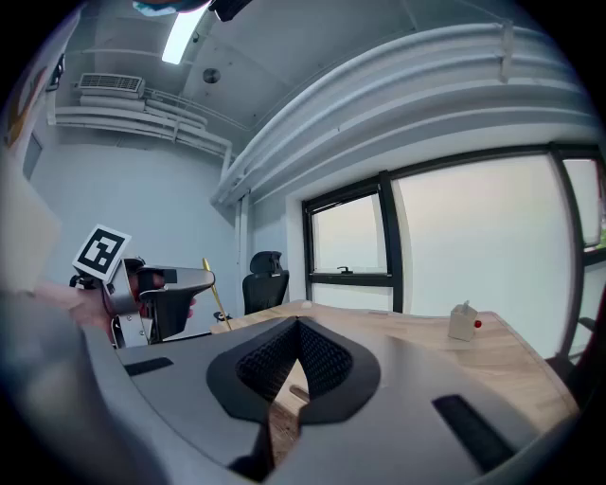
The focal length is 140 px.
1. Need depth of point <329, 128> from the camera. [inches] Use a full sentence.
The camera sees point <329, 128> at a depth of 31.2 in.
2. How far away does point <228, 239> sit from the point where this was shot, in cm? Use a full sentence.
In this image, the depth of point <228, 239> is roughly 180.7 cm.
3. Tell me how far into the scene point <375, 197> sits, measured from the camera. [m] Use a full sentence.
In camera coordinates, point <375, 197> has a depth of 1.120 m.
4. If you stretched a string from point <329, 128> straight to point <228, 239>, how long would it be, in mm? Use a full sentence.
The distance from point <329, 128> to point <228, 239> is 1698 mm.
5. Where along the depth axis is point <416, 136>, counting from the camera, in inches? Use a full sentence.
Relative to the camera, point <416, 136> sits at a depth of 24.6 in.
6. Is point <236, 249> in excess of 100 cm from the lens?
yes
